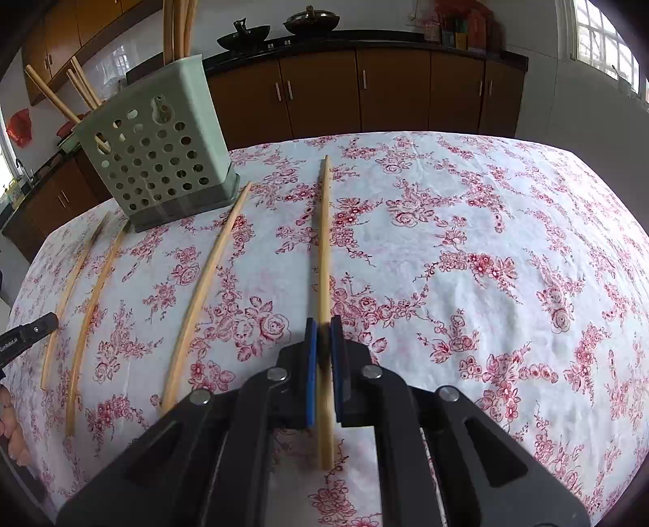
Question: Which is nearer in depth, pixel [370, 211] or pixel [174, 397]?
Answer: Pixel [174, 397].

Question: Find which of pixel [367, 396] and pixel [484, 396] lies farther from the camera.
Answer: Pixel [484, 396].

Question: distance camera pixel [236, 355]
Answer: Roughly 12.5 cm.

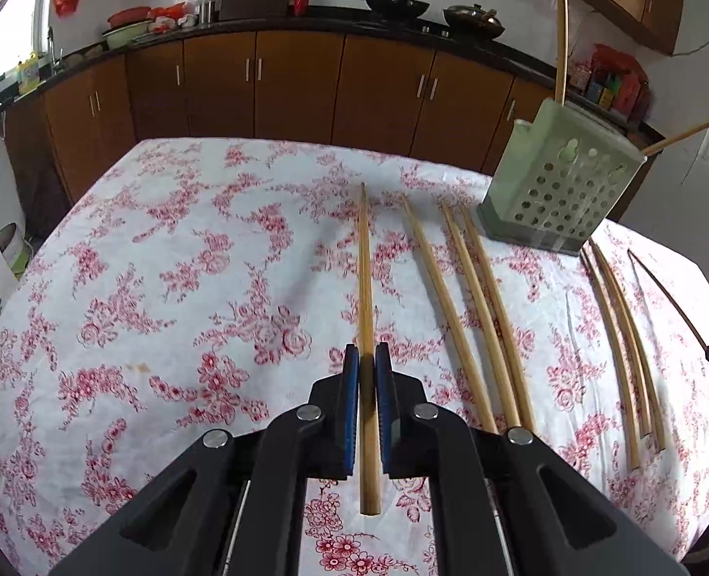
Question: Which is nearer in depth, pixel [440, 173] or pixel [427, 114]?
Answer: Pixel [440, 173].

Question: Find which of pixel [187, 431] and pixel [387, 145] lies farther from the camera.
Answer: Pixel [387, 145].

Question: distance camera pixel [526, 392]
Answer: Roughly 16.1 cm.

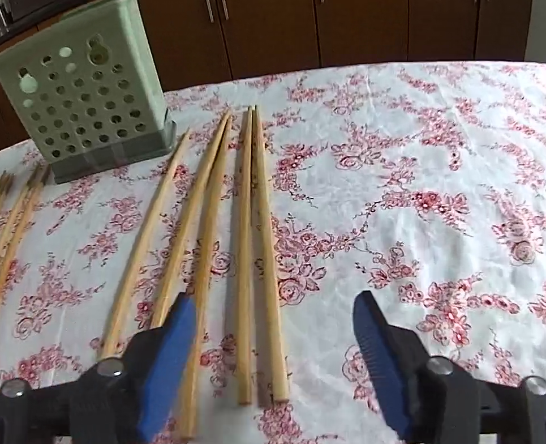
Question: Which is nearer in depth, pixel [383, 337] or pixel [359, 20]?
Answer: Pixel [383, 337].

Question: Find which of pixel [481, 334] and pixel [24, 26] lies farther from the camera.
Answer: Pixel [24, 26].

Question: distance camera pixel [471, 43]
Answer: Roughly 129.7 cm.

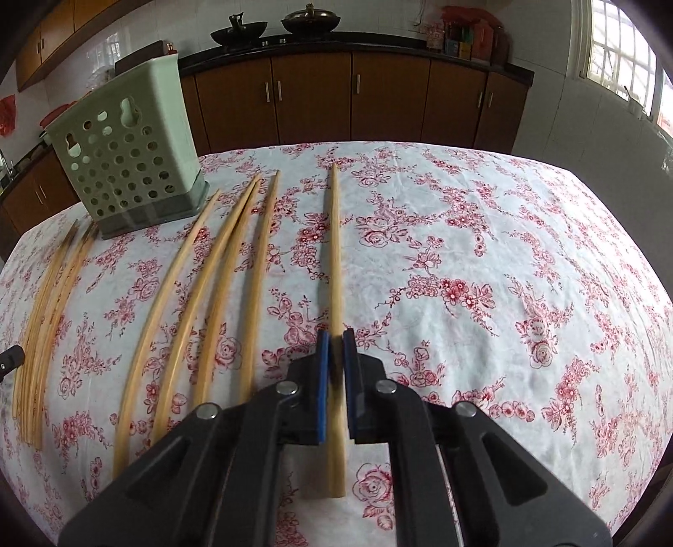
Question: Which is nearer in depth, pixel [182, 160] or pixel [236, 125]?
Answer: Pixel [182, 160].

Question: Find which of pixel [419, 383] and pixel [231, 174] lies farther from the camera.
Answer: Pixel [231, 174].

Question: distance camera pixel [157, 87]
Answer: Roughly 10.9 cm.

